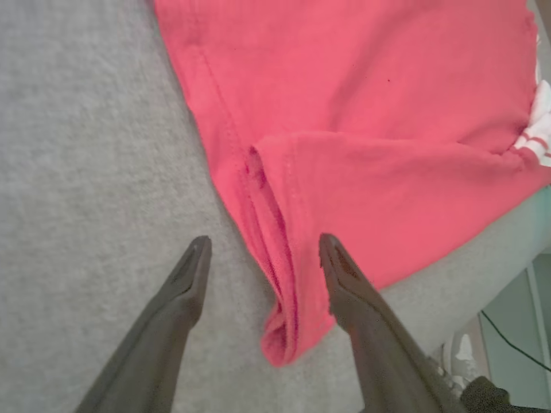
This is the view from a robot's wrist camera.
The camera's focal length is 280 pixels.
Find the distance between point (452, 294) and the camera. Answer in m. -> 0.218 m
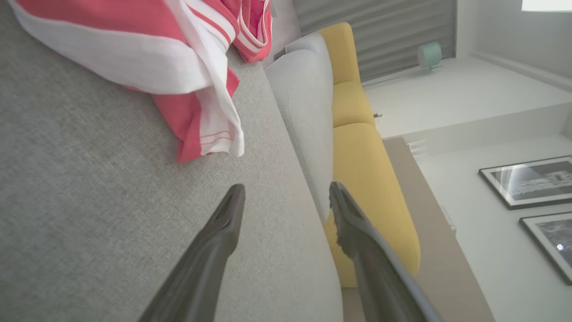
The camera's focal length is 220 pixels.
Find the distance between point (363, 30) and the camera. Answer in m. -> 3.183 m
